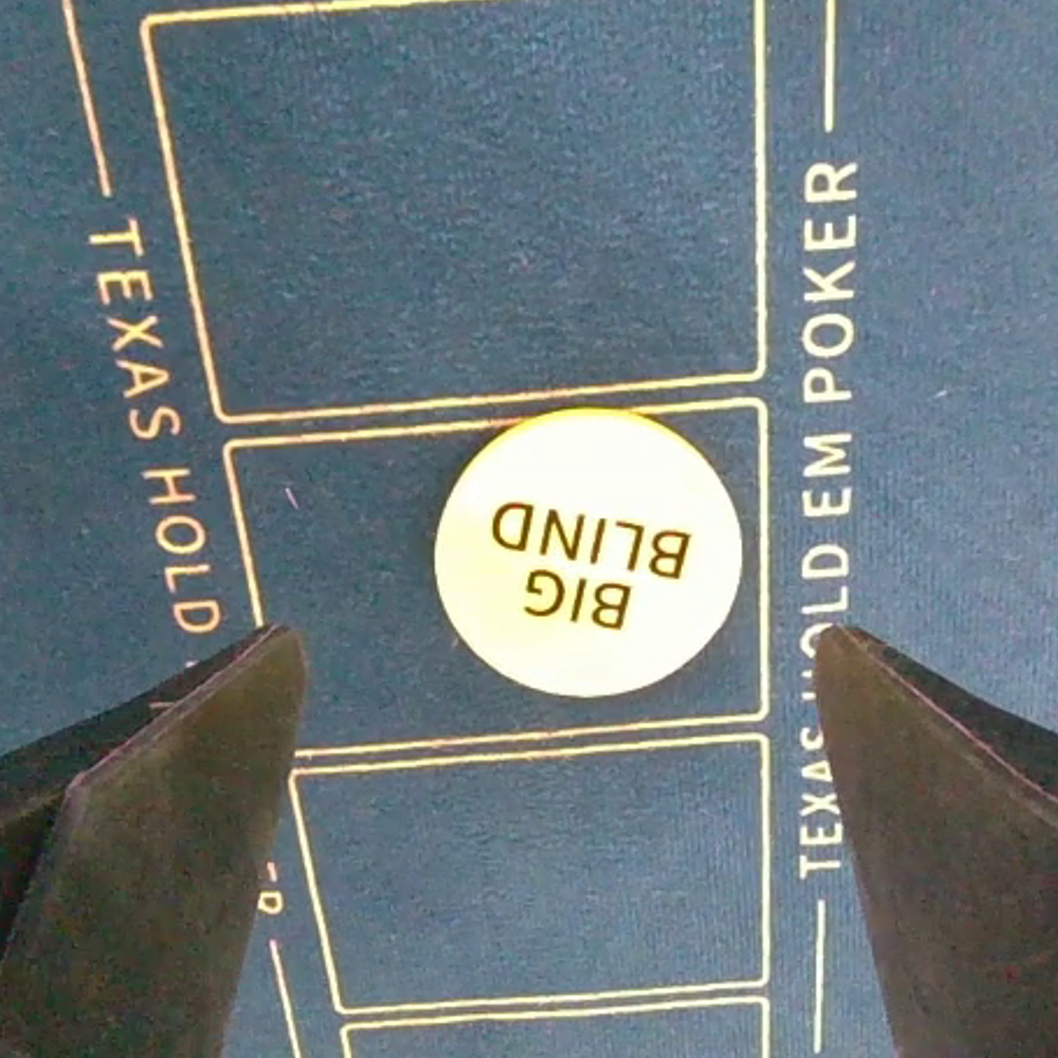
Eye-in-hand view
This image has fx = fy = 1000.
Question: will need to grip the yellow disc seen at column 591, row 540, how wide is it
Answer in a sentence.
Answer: I'd say 5.1 cm.

